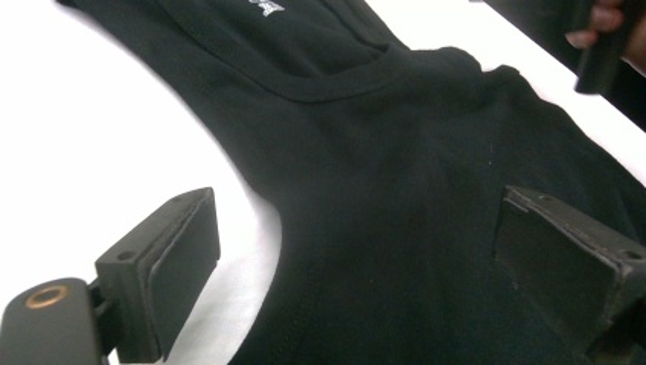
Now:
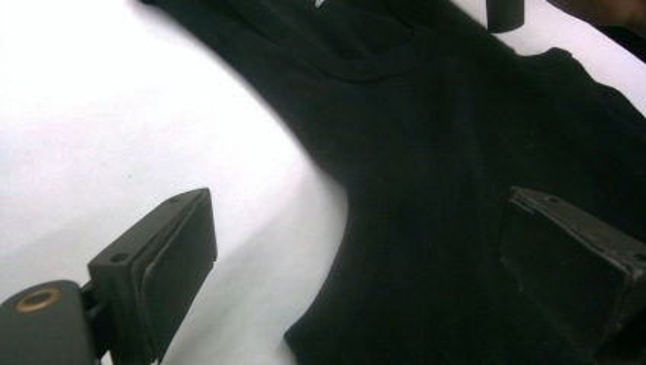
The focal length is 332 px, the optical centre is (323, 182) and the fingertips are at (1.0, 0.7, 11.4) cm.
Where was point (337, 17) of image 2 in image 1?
[287, 29]
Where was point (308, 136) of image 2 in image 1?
[244, 159]
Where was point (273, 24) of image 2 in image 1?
[212, 32]
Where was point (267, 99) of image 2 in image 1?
[199, 115]
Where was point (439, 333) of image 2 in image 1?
out of view
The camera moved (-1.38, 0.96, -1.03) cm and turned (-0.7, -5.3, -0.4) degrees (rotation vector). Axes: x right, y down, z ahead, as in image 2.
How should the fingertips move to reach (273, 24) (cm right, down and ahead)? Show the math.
Match in image 1: (212, 32)
Lens distortion: small
Corrected for the turn = (212, 32) rotated by (0.7, 5.3, 0.4) degrees = (246, 30)
Shift in x = 246 - 273 = -27 px
Pixels from centre = 246 - 323 = -77 px
Depth = (focal length * move right - pixels from centre * move ahead) / shift = (332 * (-1.38) - (-77) * (-1.03)) / (-27) = (-458.16 - 79.31) / (-27) = -537.47 / (-27) = 19.9 cm
Right of the camera = (x - centre x) * depth / focal length = (273 - 323) * 19.9 / 332 = -3.0 cm
Down from the camera = (y - centre y) * depth / focal length = (24 - 182) * 19.9 / 332 = -9.5 cm
Offset = (right, down, depth) - fingertips = (-3.0, -9.5, 19.9) - (1.0, 0.7, 11.4) = (-4.0, -10.2, 8.5) cm
Would closing now pinch that exact spot? no
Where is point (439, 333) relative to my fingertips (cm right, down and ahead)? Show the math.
Match in image 1: out of view, so can't triangulate
Depth ~ 12.9 cm
Right of the camera = (x - centre x) * depth / focal length = (439 - 323) * 12.9 / 332 = 4.5 cm
Down from the camera = (y - centre y) * depth / focal length = (333 - 182) * 12.9 / 332 = 5.9 cm
Offset = (right, down, depth) - fingertips = (4.5, 5.9, 12.9) - (1.0, 0.7, 11.4) = (3.5, 5.2, 1.5) cm
Would closing now pinch that exact spot? no
